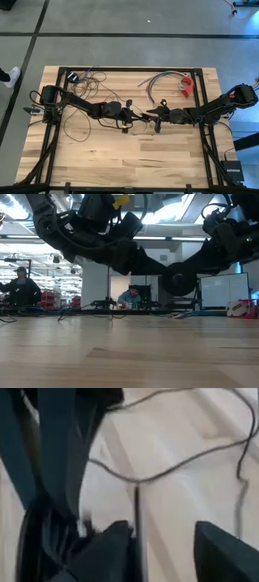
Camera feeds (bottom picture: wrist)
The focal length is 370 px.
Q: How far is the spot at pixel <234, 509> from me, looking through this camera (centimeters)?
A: 27.4
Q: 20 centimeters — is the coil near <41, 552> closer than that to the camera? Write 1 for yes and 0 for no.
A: 1
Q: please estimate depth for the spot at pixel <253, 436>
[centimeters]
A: 34.7
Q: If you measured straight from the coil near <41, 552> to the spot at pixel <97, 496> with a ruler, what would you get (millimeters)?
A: 177
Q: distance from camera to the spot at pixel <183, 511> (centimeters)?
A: 27.3
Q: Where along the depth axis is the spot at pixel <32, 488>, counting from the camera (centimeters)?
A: 12.2
